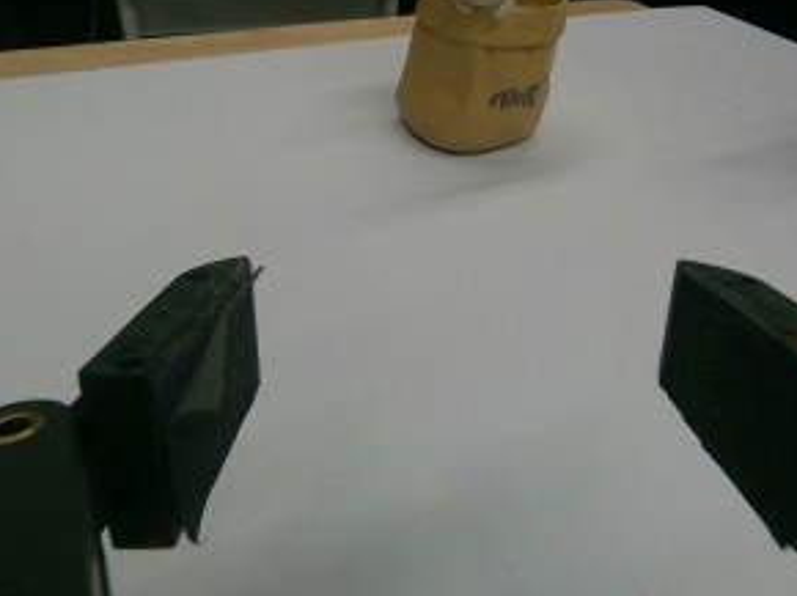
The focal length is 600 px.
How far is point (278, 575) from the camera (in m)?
0.151
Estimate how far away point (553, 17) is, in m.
0.298
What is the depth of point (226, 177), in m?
0.290
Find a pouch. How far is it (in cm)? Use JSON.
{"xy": [482, 70], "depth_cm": 29.8}
